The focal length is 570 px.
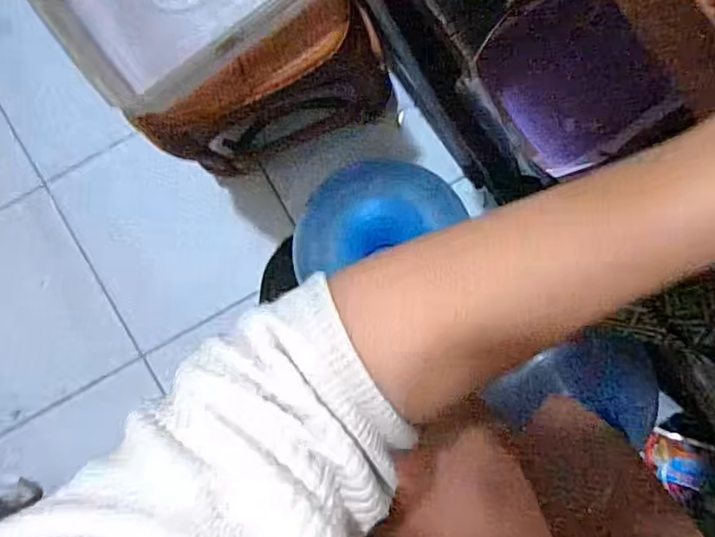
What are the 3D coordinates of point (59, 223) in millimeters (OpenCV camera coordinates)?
(-628, -103, 1231)

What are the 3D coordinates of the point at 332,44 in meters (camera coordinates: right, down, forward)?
(-0.028, -0.248, 0.602)

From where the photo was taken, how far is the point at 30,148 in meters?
1.199

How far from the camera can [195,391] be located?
216mm

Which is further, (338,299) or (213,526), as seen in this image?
(338,299)

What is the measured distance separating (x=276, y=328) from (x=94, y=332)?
1221 millimetres

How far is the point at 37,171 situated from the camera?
3.963 ft

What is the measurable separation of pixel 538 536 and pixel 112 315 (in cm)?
115.8

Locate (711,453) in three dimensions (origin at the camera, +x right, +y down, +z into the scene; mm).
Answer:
(616, 313, 1016)

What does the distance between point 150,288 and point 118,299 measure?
6.8cm

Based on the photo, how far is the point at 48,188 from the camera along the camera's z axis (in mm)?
1204

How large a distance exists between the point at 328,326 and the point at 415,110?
0.951 meters

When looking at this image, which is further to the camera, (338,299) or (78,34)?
(78,34)

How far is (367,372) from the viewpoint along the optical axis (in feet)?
0.715

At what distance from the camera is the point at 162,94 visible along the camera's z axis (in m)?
0.575

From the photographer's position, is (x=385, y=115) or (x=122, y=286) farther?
(x=122, y=286)

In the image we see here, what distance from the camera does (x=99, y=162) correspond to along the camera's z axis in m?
1.203

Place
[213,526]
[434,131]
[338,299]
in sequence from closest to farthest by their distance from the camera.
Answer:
1. [213,526]
2. [338,299]
3. [434,131]

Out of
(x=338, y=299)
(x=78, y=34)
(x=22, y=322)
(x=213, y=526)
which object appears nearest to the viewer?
(x=213, y=526)

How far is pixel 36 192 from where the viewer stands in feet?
3.980

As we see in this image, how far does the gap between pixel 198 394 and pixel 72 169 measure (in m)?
1.152

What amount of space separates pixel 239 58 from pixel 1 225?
0.964 meters

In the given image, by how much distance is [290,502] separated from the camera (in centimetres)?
19.6
